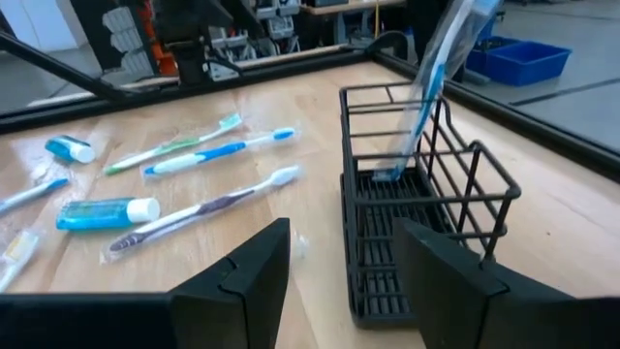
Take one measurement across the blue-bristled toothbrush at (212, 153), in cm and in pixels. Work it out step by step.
True span ≈ 18.7 cm
Opposite edges: (144, 173), (294, 130)
Span in pixels = √((294 - 144)² + (173 - 130)²) = 156 px
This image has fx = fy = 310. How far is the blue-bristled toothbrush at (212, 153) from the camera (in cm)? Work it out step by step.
Depth = focal length · true span / span in pixels = 310 · 18.7 / 156 = 37.2 cm
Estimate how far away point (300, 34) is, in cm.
219.2
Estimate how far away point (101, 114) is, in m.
0.568
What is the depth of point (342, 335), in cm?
19.5
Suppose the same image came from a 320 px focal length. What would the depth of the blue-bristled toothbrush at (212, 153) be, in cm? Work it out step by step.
Depth = focal length · true span / span in pixels = 320 · 18.7 / 156 = 38.4 cm
